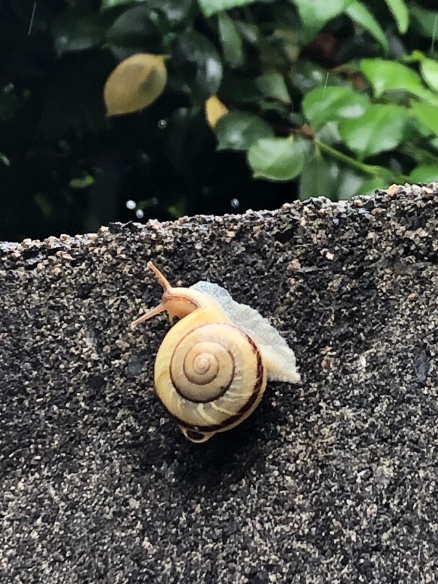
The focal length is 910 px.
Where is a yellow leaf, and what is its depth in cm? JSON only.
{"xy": [135, 84], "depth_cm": 42.8}
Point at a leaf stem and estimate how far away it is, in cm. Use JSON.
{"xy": [353, 161], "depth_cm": 38.0}
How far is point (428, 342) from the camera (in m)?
0.293
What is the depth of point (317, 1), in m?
0.361
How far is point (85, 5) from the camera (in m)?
0.433
